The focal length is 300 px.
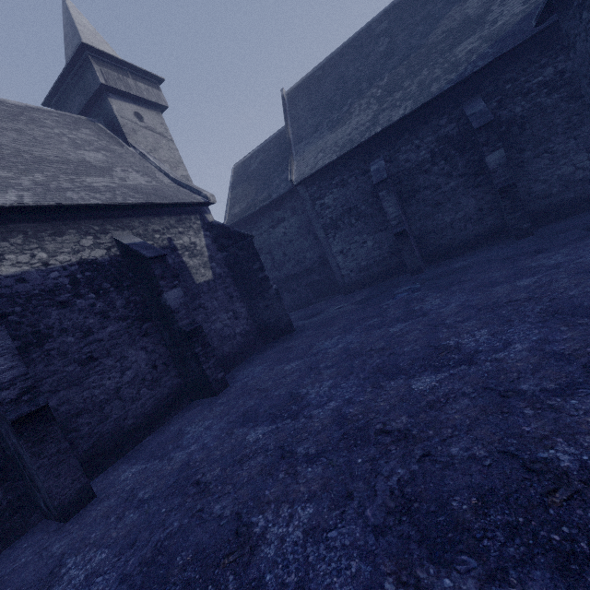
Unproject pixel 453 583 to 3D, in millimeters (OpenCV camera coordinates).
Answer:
(1209, 2203, 2256)

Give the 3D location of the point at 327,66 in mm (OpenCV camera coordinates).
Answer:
(1934, -13487, 17438)

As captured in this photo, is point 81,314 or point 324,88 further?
point 324,88

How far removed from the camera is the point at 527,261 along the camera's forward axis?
29.3ft

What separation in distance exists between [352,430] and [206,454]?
3198mm

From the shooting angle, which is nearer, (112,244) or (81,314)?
(81,314)

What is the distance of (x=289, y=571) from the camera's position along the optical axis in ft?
9.50

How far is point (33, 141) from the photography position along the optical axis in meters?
10.3

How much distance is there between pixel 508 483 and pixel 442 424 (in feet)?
3.69

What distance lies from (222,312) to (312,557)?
32.9ft

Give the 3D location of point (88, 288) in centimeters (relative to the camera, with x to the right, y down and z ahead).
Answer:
(-587, -20, 841)

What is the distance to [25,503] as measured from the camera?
612 cm

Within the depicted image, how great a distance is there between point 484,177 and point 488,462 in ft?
44.4

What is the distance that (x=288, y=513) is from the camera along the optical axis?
359 centimetres

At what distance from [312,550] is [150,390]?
745 cm

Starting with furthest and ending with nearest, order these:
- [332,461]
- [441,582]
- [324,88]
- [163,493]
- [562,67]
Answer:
1. [324,88]
2. [562,67]
3. [163,493]
4. [332,461]
5. [441,582]

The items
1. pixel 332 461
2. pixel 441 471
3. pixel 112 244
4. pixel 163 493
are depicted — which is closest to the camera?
pixel 441 471

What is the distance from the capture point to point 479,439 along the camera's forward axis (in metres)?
3.43

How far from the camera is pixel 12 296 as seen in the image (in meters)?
7.00

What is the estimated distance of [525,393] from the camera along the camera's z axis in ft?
12.5

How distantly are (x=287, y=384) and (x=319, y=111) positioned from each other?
16043 mm

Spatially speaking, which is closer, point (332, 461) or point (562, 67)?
point (332, 461)

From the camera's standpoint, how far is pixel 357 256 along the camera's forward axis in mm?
16406
